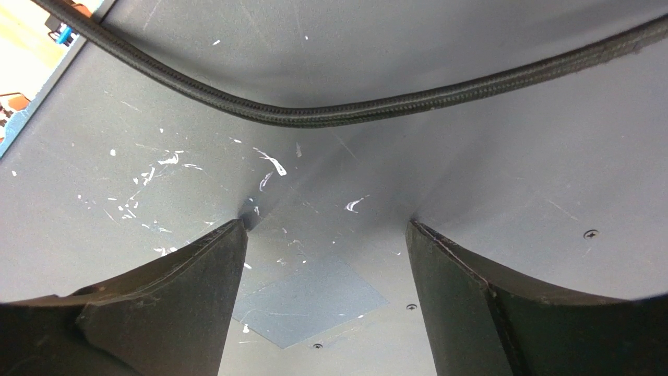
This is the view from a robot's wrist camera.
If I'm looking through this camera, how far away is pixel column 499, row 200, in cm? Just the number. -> 14.3
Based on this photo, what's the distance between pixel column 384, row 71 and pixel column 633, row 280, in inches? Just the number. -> 6.7
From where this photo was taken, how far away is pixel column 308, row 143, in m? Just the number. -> 0.130
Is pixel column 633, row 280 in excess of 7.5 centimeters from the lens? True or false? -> True
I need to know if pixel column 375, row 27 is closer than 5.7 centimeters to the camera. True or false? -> False
